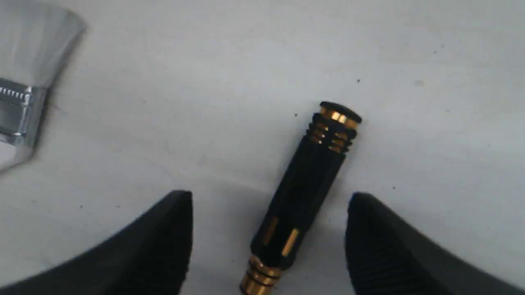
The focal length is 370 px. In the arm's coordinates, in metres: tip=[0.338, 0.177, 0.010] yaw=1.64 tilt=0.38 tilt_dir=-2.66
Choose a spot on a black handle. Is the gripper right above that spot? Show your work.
Black handle: pixel (306, 184)
Going straight down, the gripper lands at: (277, 206)
Offset right in the picture ≈ 0.011 m
Offset up in the picture ≈ 0.008 m
Picture right, in the arm's axes = (cos(yaw), sin(yaw)) = (cos(1.64), sin(1.64)) = (-0.069, 0.998)
Picture up, in the arm's axes = (-sin(yaw), cos(yaw)) = (-0.998, -0.069)
Move = offset right × picture right + offset up × picture up = 0.011 × (-0.069, 0.998) + 0.008 × (-0.998, -0.069) = (-0.009, 0.010) m
Goal = tip + move = (0.338, 0.177) + (-0.009, 0.010) = (0.329, 0.187) m
Distance to move = √((-0.009)² + 0.010²) = 0.013 m
Lined up (within 0.02 m)? 0.013 < 0.02, so yes
